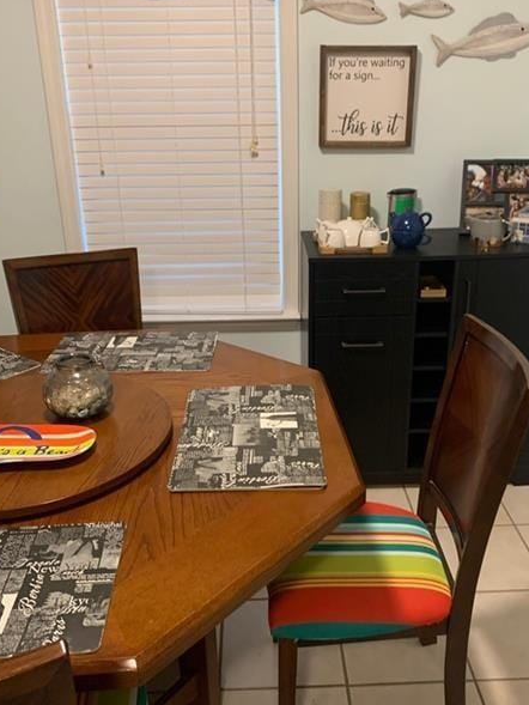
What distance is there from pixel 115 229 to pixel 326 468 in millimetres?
1744

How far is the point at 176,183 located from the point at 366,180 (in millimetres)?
752

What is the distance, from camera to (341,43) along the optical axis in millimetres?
2410

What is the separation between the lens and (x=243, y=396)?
1.55m

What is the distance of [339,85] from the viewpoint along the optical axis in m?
2.43

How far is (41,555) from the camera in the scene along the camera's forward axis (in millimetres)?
1032

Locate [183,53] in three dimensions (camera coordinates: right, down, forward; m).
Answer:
(-0.30, -1.10, 2.44)

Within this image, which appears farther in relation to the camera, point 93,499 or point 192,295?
point 192,295

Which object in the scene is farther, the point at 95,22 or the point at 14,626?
the point at 95,22

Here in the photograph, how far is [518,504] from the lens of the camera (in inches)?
98.0

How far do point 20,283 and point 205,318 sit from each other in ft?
2.76

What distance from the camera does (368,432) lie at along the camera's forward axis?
2495mm

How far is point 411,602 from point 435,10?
2052mm

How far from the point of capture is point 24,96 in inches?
97.6

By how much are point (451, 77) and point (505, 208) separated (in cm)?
53

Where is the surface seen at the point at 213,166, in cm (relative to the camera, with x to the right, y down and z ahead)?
(-20, -73, 258)

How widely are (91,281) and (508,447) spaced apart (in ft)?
4.87

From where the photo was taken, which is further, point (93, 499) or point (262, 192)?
point (262, 192)

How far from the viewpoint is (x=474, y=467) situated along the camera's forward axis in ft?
4.46

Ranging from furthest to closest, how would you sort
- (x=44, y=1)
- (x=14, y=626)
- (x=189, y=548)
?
(x=44, y=1), (x=189, y=548), (x=14, y=626)

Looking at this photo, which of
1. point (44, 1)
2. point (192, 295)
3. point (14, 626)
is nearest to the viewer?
point (14, 626)

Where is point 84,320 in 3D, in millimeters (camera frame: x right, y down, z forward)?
(-606, -108, 2210)

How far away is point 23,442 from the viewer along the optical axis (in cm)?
129
